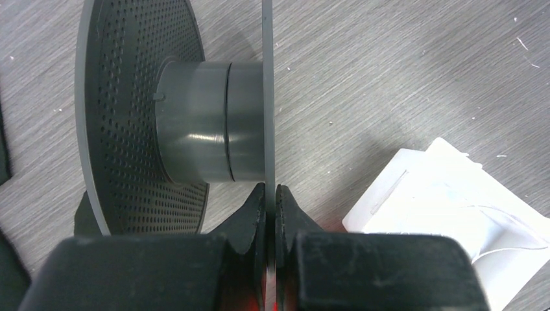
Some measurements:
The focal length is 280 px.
gripper tip distance to the matt black perforated plastic spool:
10.2 cm
